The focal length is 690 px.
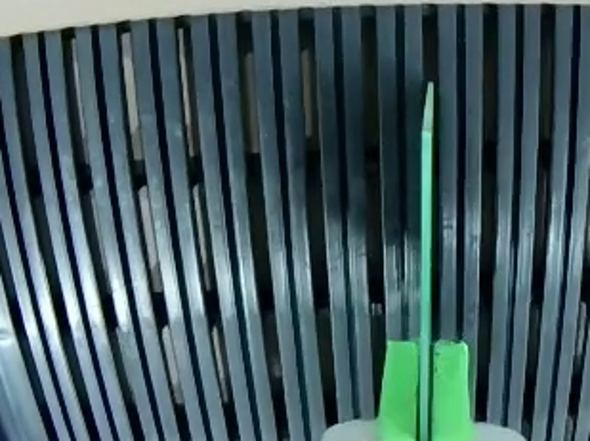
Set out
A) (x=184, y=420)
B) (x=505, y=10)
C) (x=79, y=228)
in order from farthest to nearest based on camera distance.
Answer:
(x=184, y=420)
(x=79, y=228)
(x=505, y=10)

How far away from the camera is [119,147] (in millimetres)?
181

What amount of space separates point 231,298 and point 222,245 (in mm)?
16

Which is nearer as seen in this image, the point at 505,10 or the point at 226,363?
the point at 505,10

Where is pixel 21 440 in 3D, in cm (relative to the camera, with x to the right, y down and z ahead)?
(-9.6, 7.5, 21.6)

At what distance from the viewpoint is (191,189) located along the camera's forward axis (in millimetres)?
186

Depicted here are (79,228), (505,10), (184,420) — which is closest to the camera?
(505,10)

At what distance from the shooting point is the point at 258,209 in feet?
0.619

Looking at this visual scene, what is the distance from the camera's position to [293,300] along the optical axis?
0.646 ft

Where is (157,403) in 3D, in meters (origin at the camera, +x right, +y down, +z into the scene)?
(-0.044, 0.057, 0.207)

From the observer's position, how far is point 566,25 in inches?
6.44

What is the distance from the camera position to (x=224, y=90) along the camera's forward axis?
0.572 feet

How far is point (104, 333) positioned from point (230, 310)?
0.040 m

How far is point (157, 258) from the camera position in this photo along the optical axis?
19.3 centimetres

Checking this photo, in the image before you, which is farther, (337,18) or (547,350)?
(547,350)

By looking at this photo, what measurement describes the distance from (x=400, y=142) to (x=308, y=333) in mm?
62

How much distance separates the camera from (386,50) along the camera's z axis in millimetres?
169

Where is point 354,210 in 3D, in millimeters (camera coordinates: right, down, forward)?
(16, -3, 185)

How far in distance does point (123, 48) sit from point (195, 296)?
72 millimetres

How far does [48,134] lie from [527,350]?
156 millimetres

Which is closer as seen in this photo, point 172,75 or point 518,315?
point 172,75

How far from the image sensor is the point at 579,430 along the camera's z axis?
0.209m

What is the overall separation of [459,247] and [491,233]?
0.034 feet
